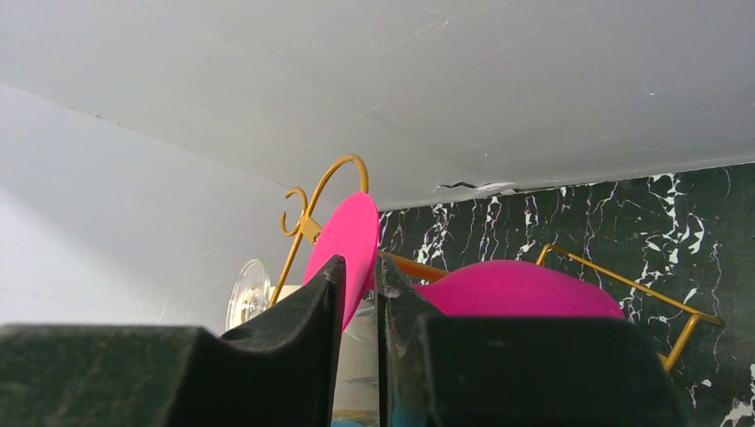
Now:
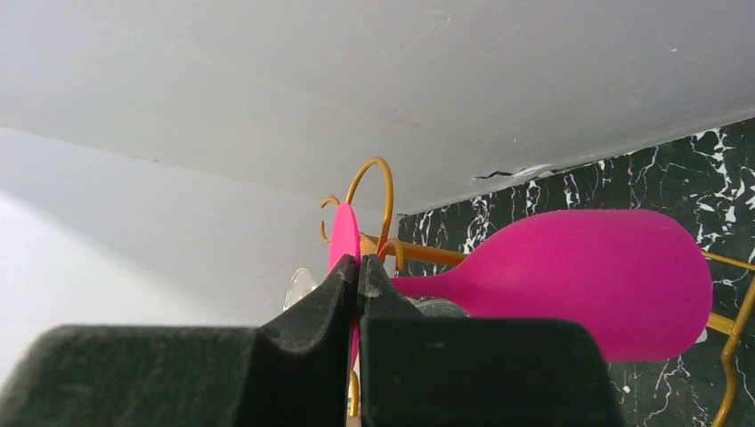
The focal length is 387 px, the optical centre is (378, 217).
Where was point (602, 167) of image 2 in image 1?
[563, 194]
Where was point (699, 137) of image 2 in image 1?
[655, 179]
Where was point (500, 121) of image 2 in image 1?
[475, 134]
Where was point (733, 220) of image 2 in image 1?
[675, 261]
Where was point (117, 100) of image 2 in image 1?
[60, 41]
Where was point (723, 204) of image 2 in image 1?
[669, 245]
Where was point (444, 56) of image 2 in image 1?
[433, 59]
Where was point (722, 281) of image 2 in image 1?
[658, 317]
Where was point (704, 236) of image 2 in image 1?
[648, 273]
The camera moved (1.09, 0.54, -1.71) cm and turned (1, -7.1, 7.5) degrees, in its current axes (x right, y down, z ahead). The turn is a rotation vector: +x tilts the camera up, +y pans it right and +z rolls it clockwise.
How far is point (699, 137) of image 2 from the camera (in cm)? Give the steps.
Match in image 1: (655, 179)
Lens distortion: small
With the camera's turn undone = (655, 179) rotated by (-1, 7.1, -7.5) degrees = (726, 139)
Parallax in x = 726 - 699 = 27 px
Pixels from centre = 726 - 378 = 348 px
Depth = (focal length * move right - pixels from centre * move ahead) / parallax = (387 * 1.09 - 348 * (-1.71)) / 27 = (421.83 - (-595.08)) / 27 = 1016.91 / 27 = 37.7 cm
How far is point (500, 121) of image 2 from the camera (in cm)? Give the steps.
Match in image 1: (475, 134)
Lens distortion: small
With the camera's turn undone = (475, 134) rotated by (-1, 7.1, -7.5) degrees = (515, 122)
Parallax in x = 515 - 500 = 15 px
Pixels from centre = 515 - 378 = 137 px
Depth = (focal length * move right - pixels from centre * move ahead) / parallax = (387 * 1.09 - 137 * (-1.71)) / 15 = (421.83 - (-234.27)) / 15 = 656.1 / 15 = 43.7 cm
